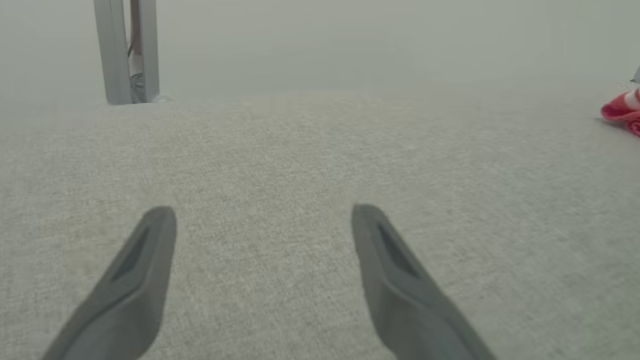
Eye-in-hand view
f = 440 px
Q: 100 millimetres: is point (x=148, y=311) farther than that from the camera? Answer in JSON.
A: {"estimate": false}
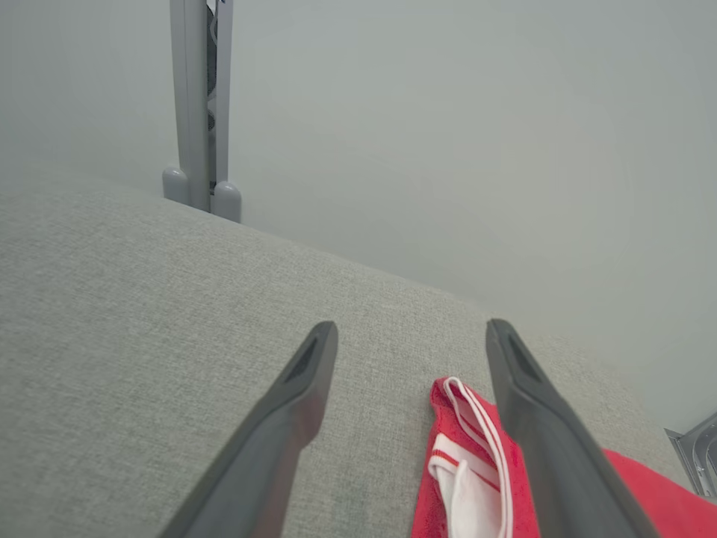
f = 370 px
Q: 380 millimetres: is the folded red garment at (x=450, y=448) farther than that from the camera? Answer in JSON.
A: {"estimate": false}
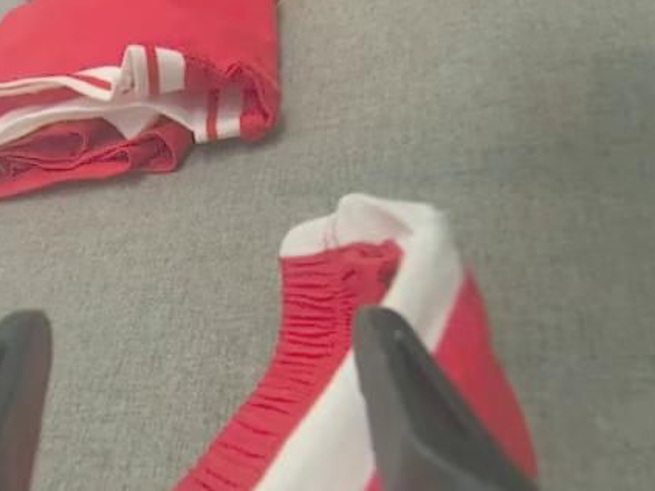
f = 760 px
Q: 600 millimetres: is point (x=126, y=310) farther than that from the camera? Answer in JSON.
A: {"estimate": false}
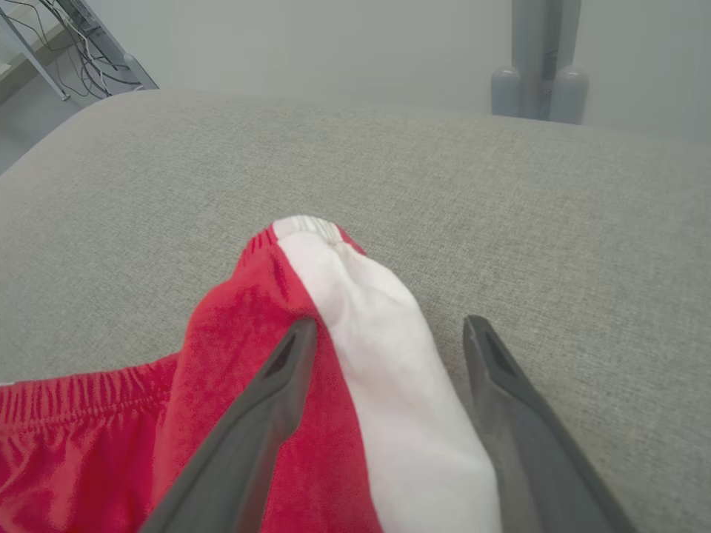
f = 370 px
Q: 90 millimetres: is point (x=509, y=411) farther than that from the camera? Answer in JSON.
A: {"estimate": false}
